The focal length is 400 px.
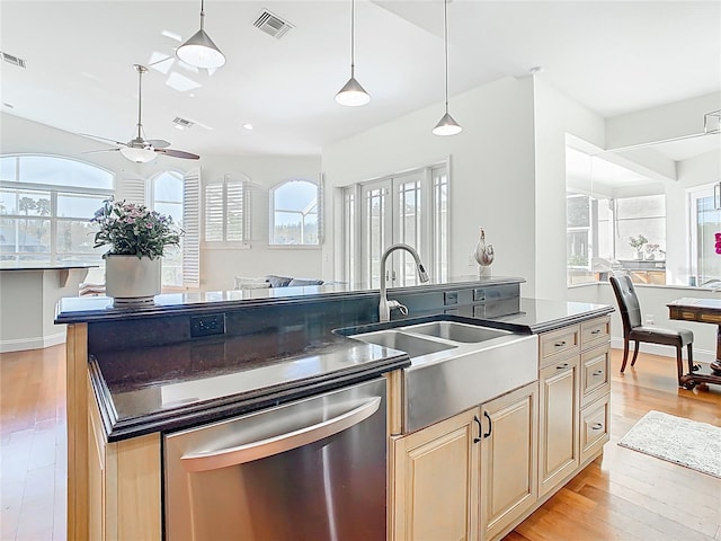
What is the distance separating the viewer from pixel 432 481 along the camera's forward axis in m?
1.37

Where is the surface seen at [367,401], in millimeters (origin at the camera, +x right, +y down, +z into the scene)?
(21, 385, 1175)

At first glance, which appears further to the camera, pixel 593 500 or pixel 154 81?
pixel 154 81

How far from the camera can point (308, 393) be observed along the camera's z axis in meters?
1.05

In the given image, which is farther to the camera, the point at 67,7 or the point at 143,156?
the point at 143,156

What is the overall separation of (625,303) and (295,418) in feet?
13.6

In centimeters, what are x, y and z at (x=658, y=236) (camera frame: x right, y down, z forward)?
(369, -43, 496)

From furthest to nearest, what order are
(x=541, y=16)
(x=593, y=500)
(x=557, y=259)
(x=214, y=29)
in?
(x=557, y=259) > (x=214, y=29) > (x=541, y=16) > (x=593, y=500)

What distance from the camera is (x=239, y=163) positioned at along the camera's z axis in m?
7.54

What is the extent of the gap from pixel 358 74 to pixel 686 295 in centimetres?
443

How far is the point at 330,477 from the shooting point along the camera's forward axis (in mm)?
1104

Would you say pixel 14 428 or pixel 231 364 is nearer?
pixel 231 364

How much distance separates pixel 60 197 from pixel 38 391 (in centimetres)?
489

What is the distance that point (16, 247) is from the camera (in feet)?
22.5

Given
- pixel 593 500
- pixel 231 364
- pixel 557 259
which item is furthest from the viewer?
pixel 557 259

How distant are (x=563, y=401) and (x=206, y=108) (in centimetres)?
527

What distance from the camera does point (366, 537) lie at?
3.94ft

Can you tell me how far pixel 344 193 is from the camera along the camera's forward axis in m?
6.34

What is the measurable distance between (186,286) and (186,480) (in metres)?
7.31

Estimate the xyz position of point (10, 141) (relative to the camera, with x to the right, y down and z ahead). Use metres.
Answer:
(-5.78, -2.13, 6.62)

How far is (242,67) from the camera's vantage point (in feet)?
12.9

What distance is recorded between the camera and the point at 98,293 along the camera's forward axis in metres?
6.19

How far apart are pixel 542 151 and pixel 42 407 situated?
4924mm
